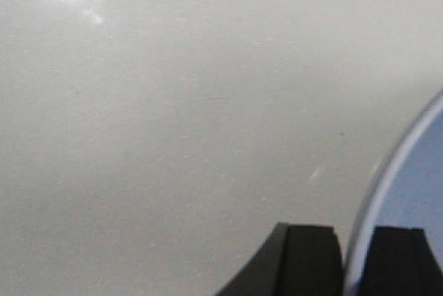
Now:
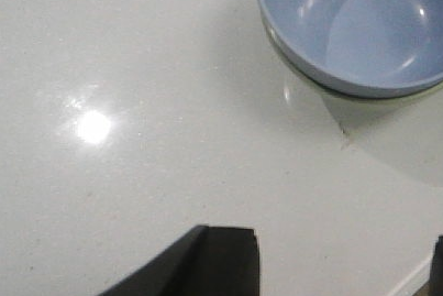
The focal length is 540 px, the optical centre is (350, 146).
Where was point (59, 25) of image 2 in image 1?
[73, 106]
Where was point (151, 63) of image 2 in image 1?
[199, 196]
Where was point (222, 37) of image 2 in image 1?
[305, 178]
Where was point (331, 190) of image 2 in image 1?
out of view
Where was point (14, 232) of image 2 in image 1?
out of view
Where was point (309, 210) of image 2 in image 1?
out of view
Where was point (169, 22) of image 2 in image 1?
[236, 137]
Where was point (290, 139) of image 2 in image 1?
out of view
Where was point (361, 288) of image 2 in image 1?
out of view
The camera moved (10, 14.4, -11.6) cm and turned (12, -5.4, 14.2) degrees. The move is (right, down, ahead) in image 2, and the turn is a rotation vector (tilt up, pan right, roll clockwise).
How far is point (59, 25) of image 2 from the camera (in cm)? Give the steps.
In image 1: (73, 106)
Lens distortion: too large to triangulate
Depth by eye ≈ 36.9 cm
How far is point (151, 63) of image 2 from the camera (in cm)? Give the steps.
In image 1: (199, 196)
Lens distortion: small
With the camera's turn undone = (199, 196) rotated by (-12, 5.4, -14.2) degrees = (278, 342)
Parallax in y = 342 - 63 = 279 px
Pixels from centre = 342 - 146 = 196 px
Depth = (focal length * move down - pixels from centre * move ahead) / parallax = (540 * 14.4 - 196 * (-11.6)) / 279 = (7776 - (-2273.6)) / 279 = 10049.6 / 279 = 36.0 cm
